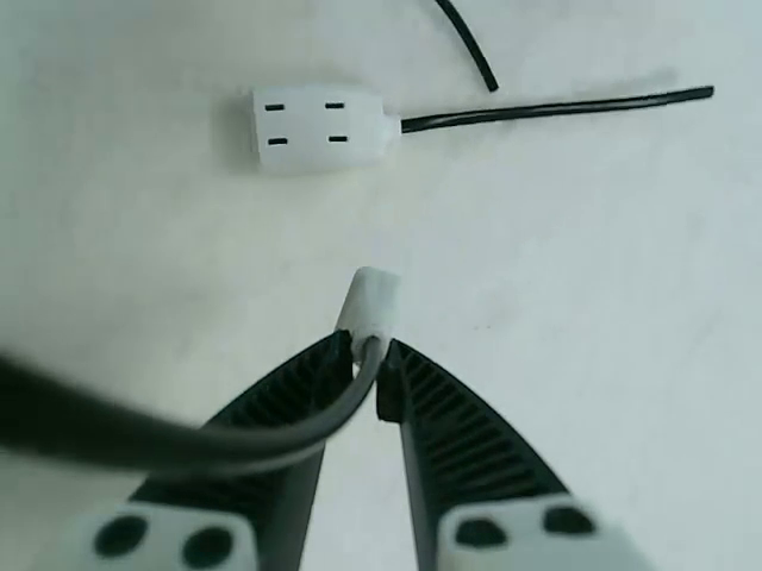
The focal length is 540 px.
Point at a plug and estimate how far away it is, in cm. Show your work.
Pixel: (311, 127)
Endpoints: (253, 132), (399, 122)
Apparent span = √((399 - 253)² + (132 - 122)²) = 146 px
Real span ≈ 5.9 cm
Distance from the camera = focal length · real span / apparent span = 540 · 5.9 / 146 = 21.8 cm
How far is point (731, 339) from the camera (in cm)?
25.6
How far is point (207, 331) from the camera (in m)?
0.218
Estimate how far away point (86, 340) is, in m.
0.212
